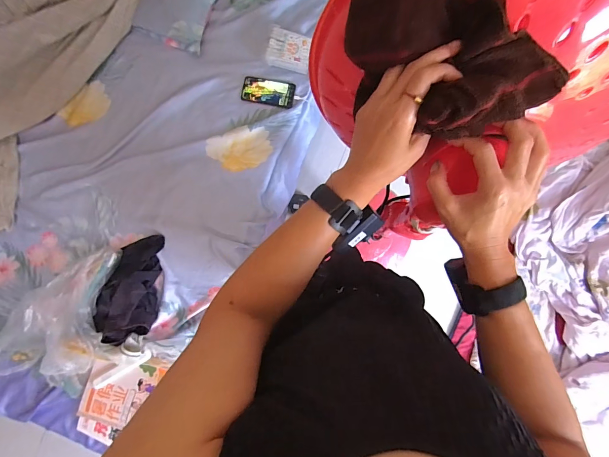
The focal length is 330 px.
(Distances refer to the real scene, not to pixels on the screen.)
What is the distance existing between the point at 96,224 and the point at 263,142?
60.7 cm

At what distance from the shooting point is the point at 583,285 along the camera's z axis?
131.4 centimetres

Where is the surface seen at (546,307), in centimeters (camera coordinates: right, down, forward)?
(101.1, 33.1, 137.6)

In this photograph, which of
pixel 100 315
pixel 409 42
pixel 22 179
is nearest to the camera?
pixel 409 42

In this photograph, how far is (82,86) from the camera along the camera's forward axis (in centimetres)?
109.6

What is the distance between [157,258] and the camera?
1.069 m

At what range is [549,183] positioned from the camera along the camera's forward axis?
1.362 meters

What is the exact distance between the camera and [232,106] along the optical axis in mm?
1075

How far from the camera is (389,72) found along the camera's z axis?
1.133 feet

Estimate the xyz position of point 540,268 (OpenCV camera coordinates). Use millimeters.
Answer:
(970, 164, 1354)

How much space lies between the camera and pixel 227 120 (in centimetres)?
107.7

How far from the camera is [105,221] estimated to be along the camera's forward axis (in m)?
1.080

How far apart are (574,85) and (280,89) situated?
84.0 cm

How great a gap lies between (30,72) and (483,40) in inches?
50.46

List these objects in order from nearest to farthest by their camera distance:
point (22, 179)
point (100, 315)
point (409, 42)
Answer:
1. point (409, 42)
2. point (100, 315)
3. point (22, 179)

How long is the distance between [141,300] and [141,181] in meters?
0.394

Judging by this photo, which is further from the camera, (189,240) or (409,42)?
(189,240)

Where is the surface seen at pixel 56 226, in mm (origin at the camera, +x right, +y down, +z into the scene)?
(-802, -7, 1065)

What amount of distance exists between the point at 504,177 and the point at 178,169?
3.242ft

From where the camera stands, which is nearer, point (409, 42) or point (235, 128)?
point (409, 42)

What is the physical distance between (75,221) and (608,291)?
196.5 cm

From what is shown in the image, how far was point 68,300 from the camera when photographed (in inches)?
39.20
